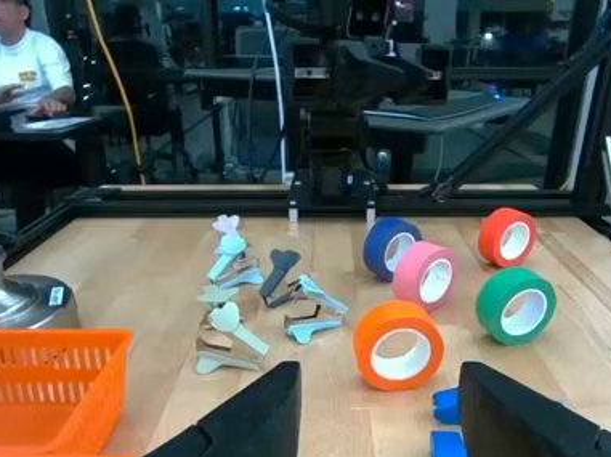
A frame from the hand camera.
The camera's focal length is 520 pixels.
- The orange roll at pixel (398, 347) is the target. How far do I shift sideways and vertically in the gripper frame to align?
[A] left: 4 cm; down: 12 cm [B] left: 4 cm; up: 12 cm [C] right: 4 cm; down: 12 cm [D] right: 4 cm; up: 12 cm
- [C]
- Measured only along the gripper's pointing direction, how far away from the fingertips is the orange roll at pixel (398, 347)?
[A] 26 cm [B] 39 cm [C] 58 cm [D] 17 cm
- [A]
